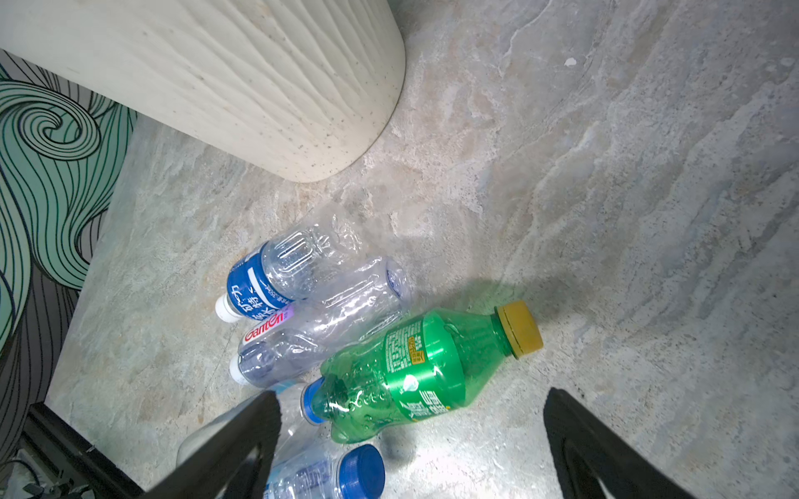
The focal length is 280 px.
Say how far the tool tip is from the green bottle at (415, 371). about 7.7 cm
